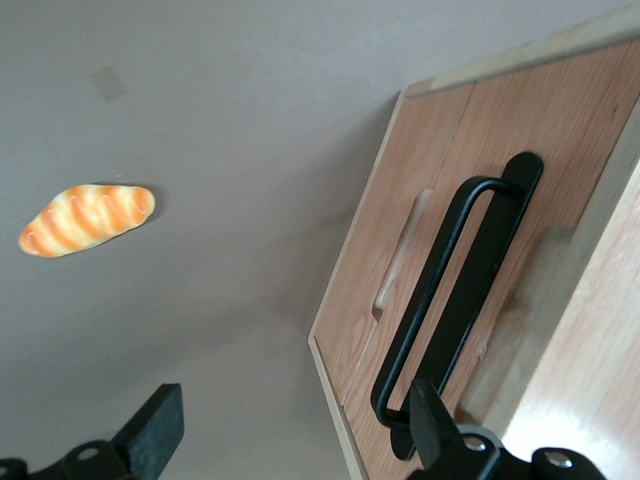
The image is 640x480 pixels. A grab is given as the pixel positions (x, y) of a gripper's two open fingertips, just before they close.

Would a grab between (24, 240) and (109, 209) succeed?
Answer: No

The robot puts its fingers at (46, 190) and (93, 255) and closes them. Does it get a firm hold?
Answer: Yes

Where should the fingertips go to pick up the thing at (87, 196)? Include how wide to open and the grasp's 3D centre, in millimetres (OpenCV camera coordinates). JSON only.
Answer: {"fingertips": [[63, 178], [112, 249]], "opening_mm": 83, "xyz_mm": [-241, -31, 397]}

